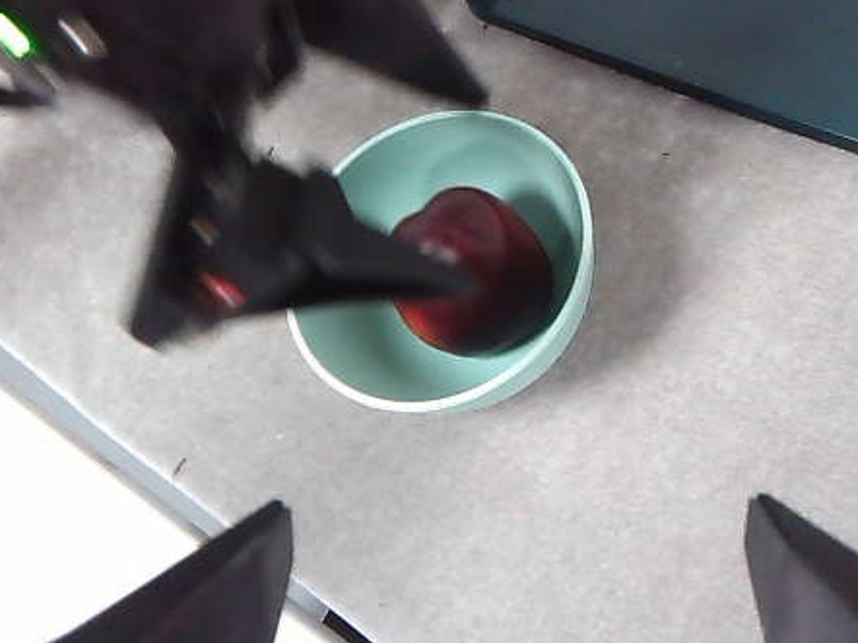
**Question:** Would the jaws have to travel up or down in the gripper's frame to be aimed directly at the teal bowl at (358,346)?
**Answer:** Down.

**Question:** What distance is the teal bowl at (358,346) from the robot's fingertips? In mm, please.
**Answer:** Roughly 218 millimeters.

